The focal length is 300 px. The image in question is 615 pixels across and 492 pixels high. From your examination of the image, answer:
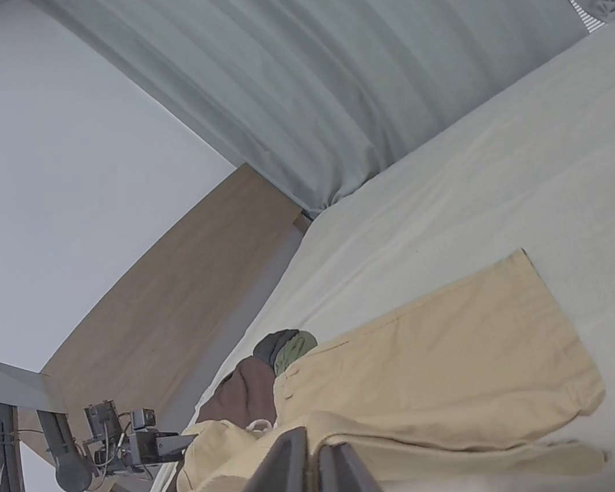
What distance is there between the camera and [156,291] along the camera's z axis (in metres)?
1.017

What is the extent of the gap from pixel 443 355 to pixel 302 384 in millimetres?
260

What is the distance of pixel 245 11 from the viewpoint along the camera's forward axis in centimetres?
99.7

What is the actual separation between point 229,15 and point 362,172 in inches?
34.85

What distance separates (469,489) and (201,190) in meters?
1.424

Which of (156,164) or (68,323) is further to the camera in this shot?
(156,164)

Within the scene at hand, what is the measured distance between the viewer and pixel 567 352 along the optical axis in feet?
0.695

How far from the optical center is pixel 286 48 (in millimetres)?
1073

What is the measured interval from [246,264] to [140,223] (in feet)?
1.566

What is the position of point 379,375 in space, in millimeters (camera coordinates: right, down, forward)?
(103, 182, 390)

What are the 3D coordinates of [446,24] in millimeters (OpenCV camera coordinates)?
(455, -747, 818)

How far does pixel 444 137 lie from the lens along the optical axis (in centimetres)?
95.6

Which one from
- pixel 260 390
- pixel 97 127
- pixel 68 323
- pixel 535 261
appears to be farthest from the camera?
pixel 97 127

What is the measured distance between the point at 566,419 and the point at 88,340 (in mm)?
1155

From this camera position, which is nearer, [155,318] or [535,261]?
[535,261]

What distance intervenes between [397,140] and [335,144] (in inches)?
10.61

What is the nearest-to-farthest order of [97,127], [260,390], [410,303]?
[410,303] → [260,390] → [97,127]

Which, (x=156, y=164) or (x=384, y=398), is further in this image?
(x=156, y=164)

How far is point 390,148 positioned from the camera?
4.003 ft

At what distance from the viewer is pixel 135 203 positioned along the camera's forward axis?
1160 mm

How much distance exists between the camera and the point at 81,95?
120.5 centimetres

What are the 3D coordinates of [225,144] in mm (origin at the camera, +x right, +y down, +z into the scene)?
(-410, -516, 1455)

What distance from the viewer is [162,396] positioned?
0.858 metres
